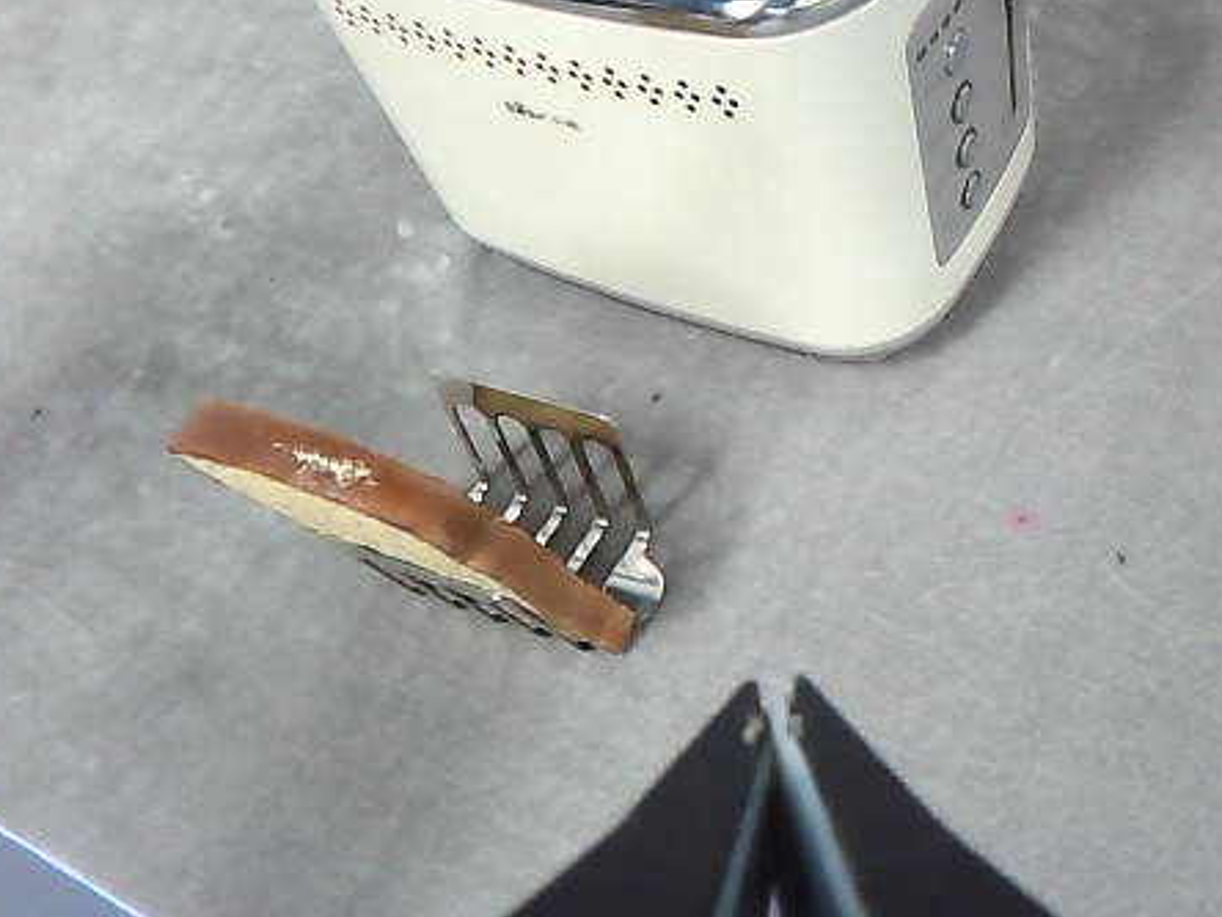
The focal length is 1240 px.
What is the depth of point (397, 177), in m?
0.609
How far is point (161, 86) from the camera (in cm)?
68.7
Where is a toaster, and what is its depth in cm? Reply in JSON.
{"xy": [694, 61], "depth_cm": 36.2}
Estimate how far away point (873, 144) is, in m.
0.386
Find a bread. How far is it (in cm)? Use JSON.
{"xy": [348, 491], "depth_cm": 32.4}
